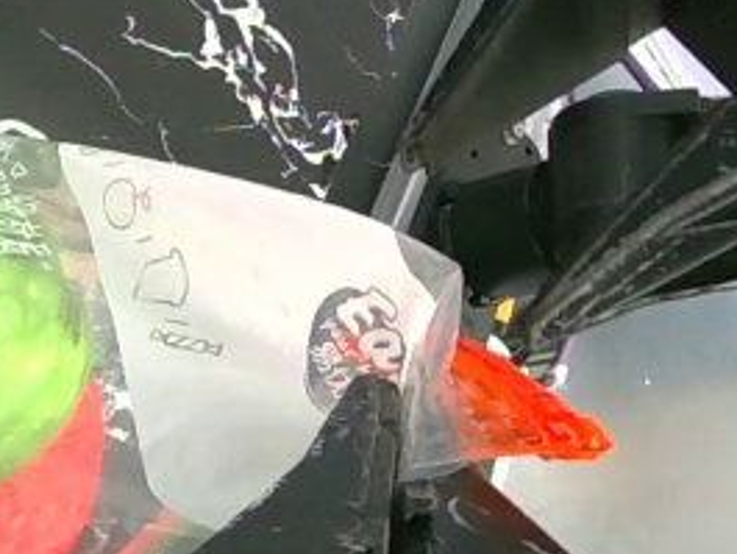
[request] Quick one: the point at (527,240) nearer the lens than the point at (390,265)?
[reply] No
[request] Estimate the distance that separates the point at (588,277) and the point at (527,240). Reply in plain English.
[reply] Straight line: 0.311 m.
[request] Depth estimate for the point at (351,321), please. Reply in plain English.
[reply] Maybe 0.159 m.
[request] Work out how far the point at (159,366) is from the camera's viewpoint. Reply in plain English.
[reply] About 0.165 m from the camera.
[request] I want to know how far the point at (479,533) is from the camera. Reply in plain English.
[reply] That's 0.090 m.
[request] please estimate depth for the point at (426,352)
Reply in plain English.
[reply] The depth is 0.151 m.
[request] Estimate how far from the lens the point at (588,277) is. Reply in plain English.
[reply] About 0.214 m from the camera.
